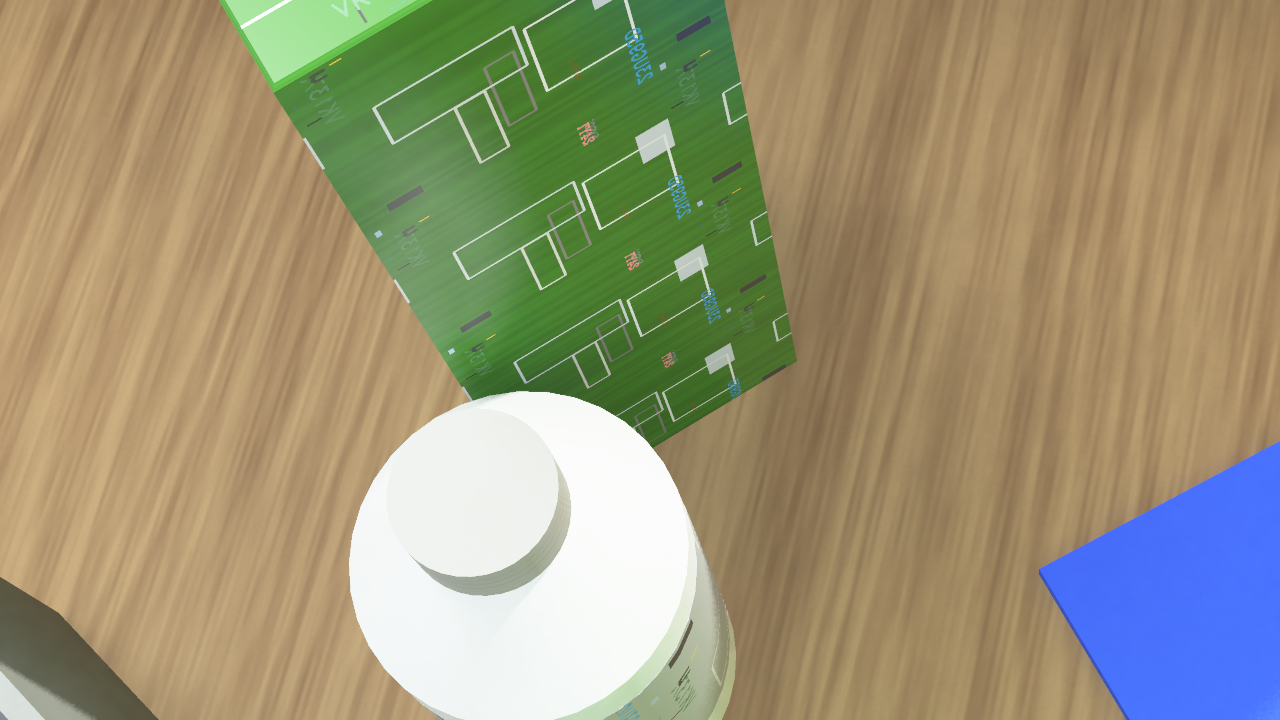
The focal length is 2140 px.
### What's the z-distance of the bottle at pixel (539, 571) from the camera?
37.1cm

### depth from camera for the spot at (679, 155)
38.6cm

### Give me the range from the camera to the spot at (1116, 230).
50.7cm

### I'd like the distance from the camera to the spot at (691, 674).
42.8cm

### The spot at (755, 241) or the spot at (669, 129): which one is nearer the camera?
the spot at (669, 129)

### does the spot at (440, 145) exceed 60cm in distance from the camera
no

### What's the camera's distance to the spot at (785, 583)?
48.8cm

